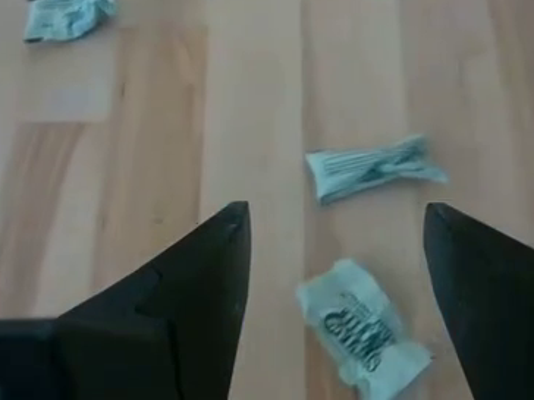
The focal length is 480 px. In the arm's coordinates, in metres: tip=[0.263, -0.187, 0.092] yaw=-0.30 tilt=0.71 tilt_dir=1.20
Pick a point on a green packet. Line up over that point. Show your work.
Green packet: pixel (352, 318)
Spot straight below the gripper: (308, 264)
Gap right in the image ≈ 0.016 m
Gap up in the image ≈ -0.021 m
Image right, in the arm's axes = (cos(yaw), sin(yaw)) = (cos(-0.30), sin(-0.30)) = (0.955, -0.296)
Image up, in the arm's axes = (-sin(yaw), cos(yaw)) = (0.296, 0.955)
Move = gap right × image right + gap up × image up = 0.016 × (0.955, -0.296) + (-0.021) × (0.296, 0.955) = (0.009, -0.025) m
New position = tip + move = (0.263, -0.187) + (0.009, -0.025) = (0.272, -0.212) m
Distance to move = √(0.009² + (-0.025)²) = 0.027 m
Already lined up (within 0.02 m)? 0.027 ≥ 0.02, so no
